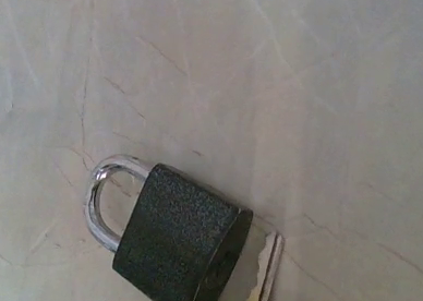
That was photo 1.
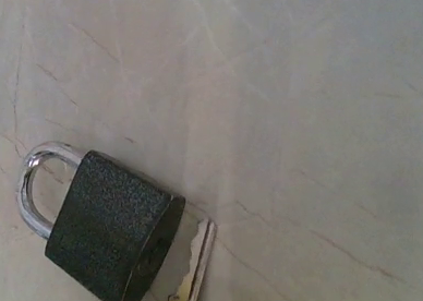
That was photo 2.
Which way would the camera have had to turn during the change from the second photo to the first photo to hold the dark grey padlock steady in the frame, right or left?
right
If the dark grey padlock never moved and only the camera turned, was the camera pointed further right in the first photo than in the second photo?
no
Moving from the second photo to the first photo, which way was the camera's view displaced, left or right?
left
